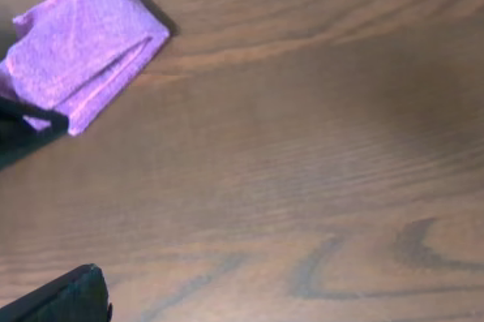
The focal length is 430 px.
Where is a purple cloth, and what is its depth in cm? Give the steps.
Position in the image: (91, 37)
Edge pixels: (28, 10), (119, 91)
Size in the image = sqrt((119 - 28)^2 + (91 - 10)^2) = 122 px
Physical size ≈ 12.3 cm
Depth = focal length * physical size / size in the image = 430 * 12.3 / 122 = 43.4 cm
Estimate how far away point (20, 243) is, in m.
0.38
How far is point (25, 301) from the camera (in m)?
0.08
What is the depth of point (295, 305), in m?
0.34
